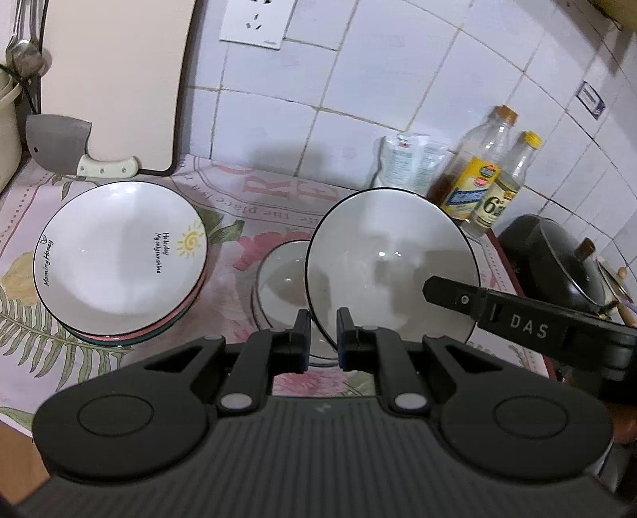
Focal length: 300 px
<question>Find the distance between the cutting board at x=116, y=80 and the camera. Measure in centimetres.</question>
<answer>29.6cm</answer>
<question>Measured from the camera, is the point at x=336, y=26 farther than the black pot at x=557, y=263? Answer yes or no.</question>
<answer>no</answer>
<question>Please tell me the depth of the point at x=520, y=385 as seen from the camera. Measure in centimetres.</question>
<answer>5.7cm</answer>
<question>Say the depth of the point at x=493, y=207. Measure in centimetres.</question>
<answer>52.1cm</answer>
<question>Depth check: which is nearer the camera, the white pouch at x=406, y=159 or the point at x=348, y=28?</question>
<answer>the point at x=348, y=28</answer>
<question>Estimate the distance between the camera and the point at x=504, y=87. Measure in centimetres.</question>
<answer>39.1cm</answer>
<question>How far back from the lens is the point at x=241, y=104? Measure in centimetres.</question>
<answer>40.7cm</answer>
